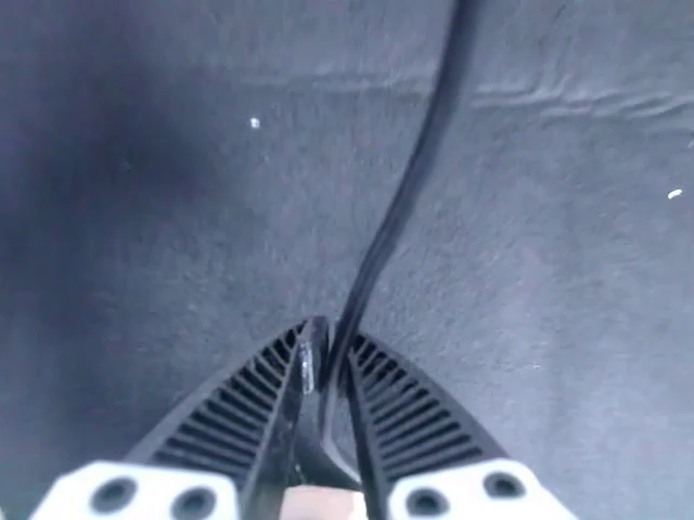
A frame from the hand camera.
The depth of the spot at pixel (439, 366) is 0.249 meters.
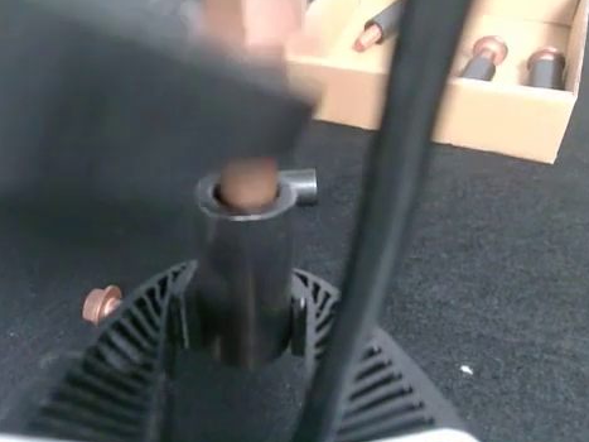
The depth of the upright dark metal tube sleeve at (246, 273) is 0.102 meters.
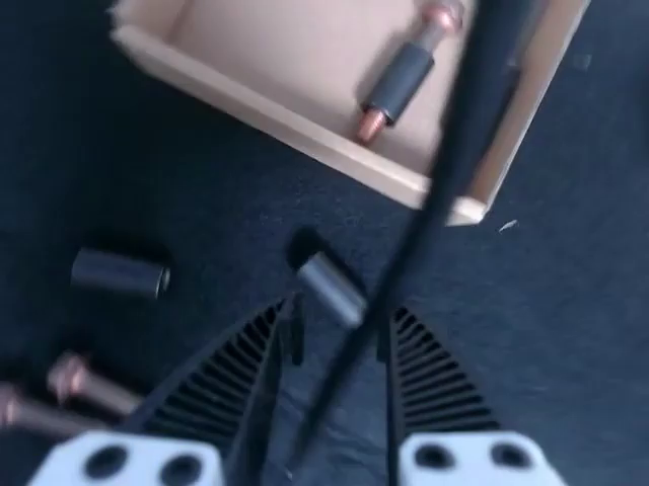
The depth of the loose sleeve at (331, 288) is 0.215 meters.
